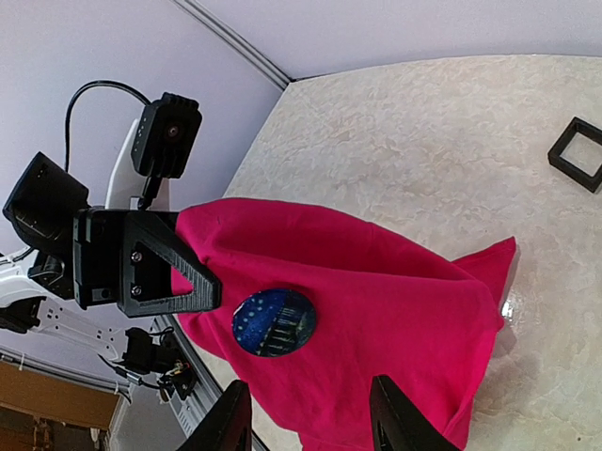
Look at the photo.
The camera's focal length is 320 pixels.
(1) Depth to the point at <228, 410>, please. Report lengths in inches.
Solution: It's 2.9 inches away.
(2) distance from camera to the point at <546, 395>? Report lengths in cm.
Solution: Maybe 21.0 centimetres.
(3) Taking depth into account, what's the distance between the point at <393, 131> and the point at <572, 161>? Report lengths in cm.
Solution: I'd say 28.8 centimetres.
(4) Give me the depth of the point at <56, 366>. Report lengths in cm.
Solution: I'd say 63.3 centimetres.
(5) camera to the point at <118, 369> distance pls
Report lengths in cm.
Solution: Around 49.0 centimetres.
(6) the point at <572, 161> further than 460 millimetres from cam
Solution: no
